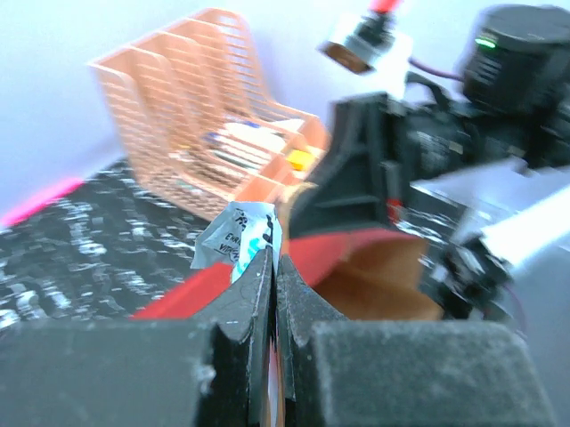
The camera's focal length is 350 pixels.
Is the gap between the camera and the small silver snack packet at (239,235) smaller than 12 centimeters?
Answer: no
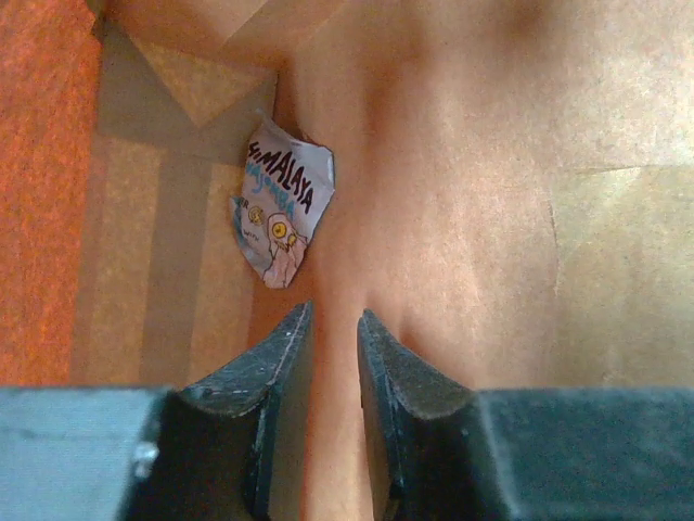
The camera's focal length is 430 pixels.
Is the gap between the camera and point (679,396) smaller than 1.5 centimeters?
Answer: no
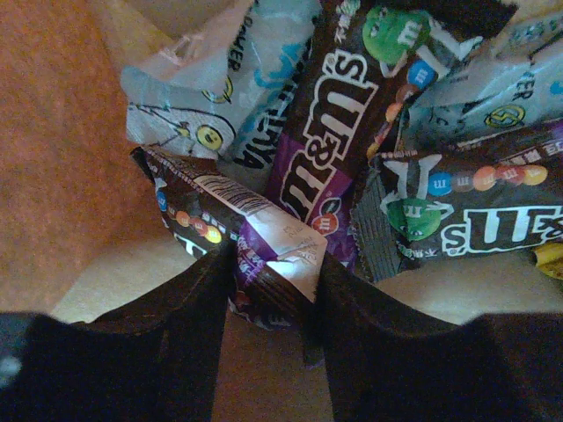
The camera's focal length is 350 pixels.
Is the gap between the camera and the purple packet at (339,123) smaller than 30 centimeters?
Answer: yes
